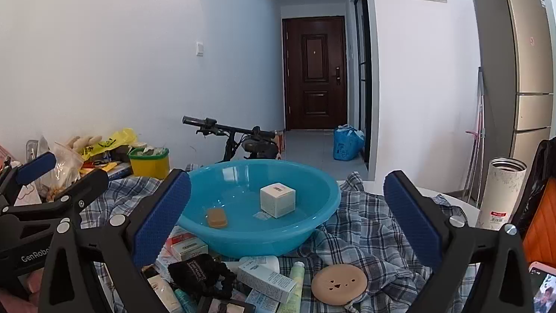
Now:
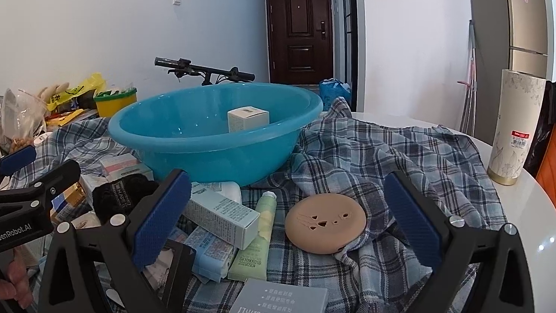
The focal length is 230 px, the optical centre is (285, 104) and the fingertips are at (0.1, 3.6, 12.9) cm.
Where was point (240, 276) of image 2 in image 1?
out of view
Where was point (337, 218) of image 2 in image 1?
[348, 282]
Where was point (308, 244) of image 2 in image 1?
[327, 299]
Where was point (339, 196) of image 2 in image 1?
[349, 266]
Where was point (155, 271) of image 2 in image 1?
out of view
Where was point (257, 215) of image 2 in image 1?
[295, 283]
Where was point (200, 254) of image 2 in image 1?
[257, 308]
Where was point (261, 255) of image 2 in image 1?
[296, 306]
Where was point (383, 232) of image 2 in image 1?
[378, 291]
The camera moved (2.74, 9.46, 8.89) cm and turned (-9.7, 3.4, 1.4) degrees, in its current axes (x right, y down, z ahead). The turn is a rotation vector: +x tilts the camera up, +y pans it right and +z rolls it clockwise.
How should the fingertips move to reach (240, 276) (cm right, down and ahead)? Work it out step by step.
In image 1: out of view, so can't triangulate
Estimated depth ≈ 15.2 cm
Right of the camera ≈ -3.8 cm
Down from the camera ≈ 14.6 cm
From the fingertips = (right, down, depth) - fingertips = (-3.8, 14.6, 15.2) - (0.1, 3.6, 12.9) = (-3.9, 11.0, 2.3) cm
Would the fingertips close on that exact spot? no
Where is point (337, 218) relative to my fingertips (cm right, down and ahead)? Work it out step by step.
In image 1: (348, 282)
Lens distortion: too large to triangulate
Estimated depth ≈ 20.1 cm
Right of the camera ≈ 5.1 cm
Down from the camera ≈ 11.1 cm
From the fingertips = (right, down, depth) - fingertips = (5.1, 11.1, 20.1) - (0.1, 3.6, 12.9) = (5.0, 7.5, 7.2) cm
Would the fingertips close on that exact spot? no
